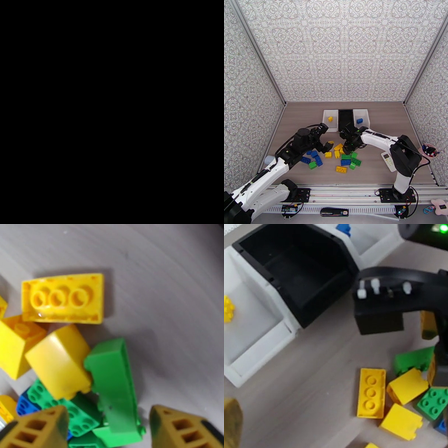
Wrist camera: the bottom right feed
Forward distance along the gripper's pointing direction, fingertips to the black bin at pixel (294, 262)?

Around 13.8in

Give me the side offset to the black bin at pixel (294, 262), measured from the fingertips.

Left by 3.1in

